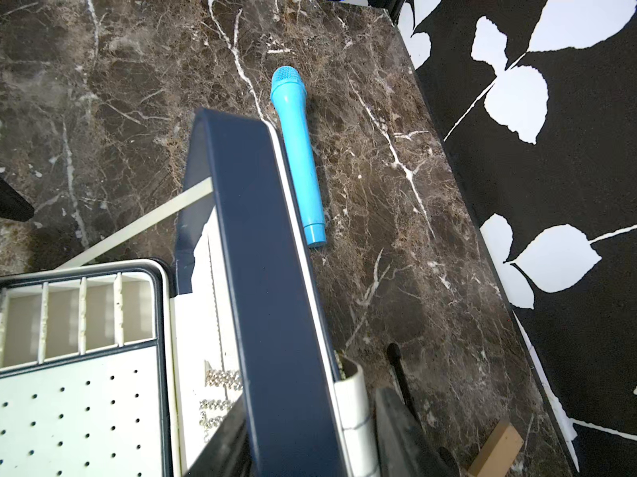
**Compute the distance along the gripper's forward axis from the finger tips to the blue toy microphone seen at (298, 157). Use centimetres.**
approx. 28.4 centimeters

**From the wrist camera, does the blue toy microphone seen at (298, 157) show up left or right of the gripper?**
left

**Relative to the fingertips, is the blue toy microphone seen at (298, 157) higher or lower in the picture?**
higher

